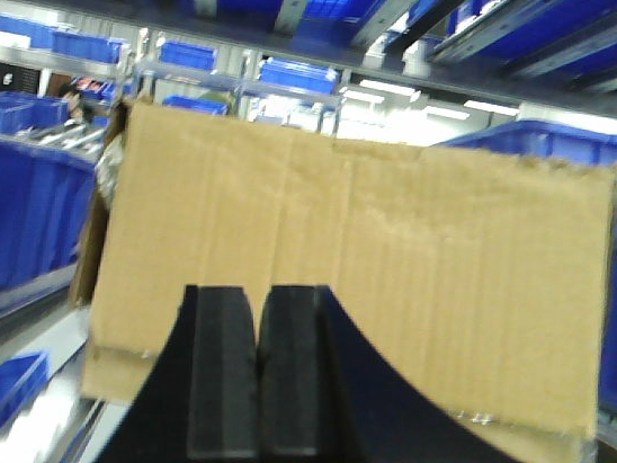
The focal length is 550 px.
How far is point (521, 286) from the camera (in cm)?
34.7
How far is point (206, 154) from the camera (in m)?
0.362
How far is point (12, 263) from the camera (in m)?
0.653
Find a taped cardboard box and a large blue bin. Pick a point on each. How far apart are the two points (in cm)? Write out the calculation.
Taped cardboard box: at (463, 257), depth: about 35.0 cm
Large blue bin: at (541, 139), depth: about 72.4 cm
Difference across the image: about 26.1 cm
Depth difference = 72.4 - 35.0 = 37.4 cm
Straight-line distance = sqrt(difference across the image^2 + depth difference^2) = sqrt(26.1^2 + 37.4^2) = 45.6 cm
